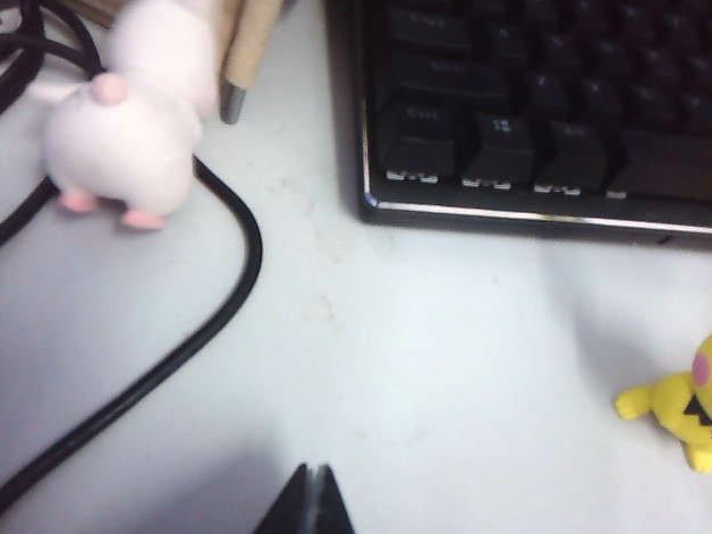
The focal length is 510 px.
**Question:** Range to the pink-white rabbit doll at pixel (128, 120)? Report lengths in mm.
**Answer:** About 119 millimetres from the camera.

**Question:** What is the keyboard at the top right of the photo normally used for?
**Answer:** It is normally used for typing text and entering commands into a computer.

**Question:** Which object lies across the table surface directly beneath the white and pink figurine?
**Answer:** A black cable.

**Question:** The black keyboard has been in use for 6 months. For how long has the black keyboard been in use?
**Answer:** 6 months.

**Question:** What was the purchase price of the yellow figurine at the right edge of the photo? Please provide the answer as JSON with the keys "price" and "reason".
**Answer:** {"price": null, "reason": "The price cannot be determined from the photo."}

